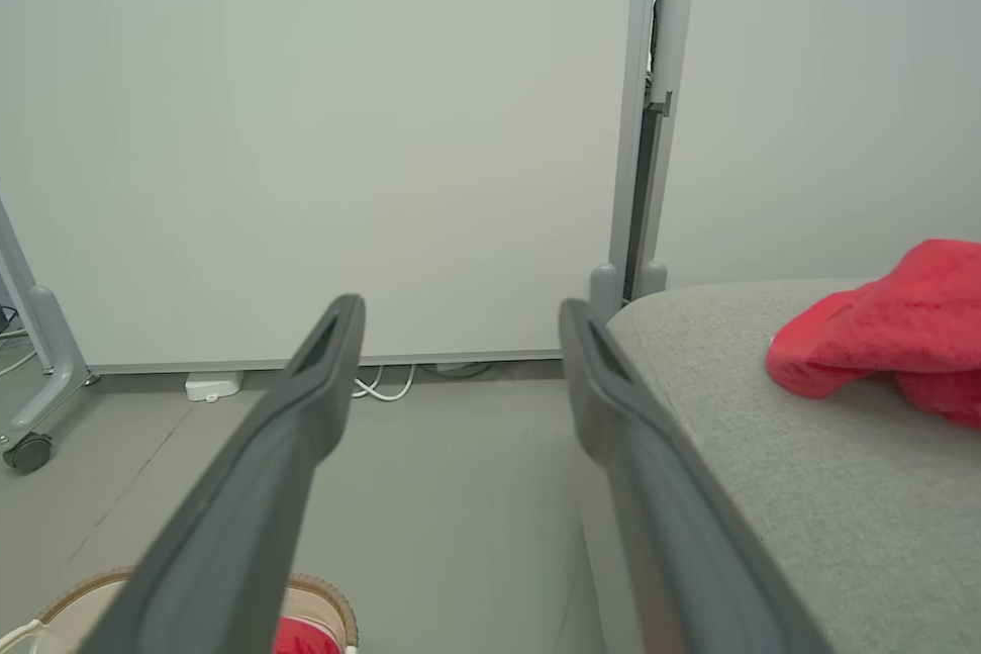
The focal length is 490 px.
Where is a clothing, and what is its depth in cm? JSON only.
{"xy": [944, 336], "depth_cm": 24.1}
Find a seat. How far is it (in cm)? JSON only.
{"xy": [793, 491], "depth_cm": 26.1}
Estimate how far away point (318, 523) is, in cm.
66.2
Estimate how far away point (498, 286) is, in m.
0.810
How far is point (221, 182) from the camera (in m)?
0.735
